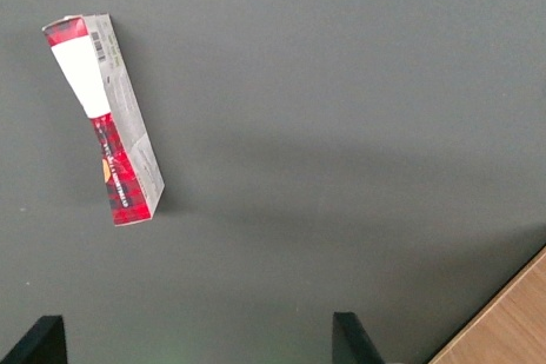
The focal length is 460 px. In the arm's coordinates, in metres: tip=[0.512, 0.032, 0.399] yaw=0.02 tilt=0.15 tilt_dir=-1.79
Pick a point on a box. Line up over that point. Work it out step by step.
Box: pixel (82, 41)
Spot straight below the gripper: (228, 113)
Offset right in the image ≈ -0.131 m
Offset up in the image ≈ 0.086 m
Image right, in the arm's axes = (cos(yaw), sin(yaw)) = (cos(0.02), sin(0.02)) = (1.000, 0.020)
Image up, in the arm's axes = (-sin(yaw), cos(yaw)) = (-0.020, 1.000)
Move = offset right × image right + offset up × image up = -0.131 × (1.000, 0.020) + 0.086 × (-0.020, 1.000) = (-0.133, 0.083) m
Goal = tip + move = (0.512, 0.032) + (-0.133, 0.083) = (0.379, 0.115) m
Distance to move = √((-0.133)² + 0.083²) = 0.157 m
Lined up to begin with (within 0.02 m)? 0.157 ≥ 0.02, so no
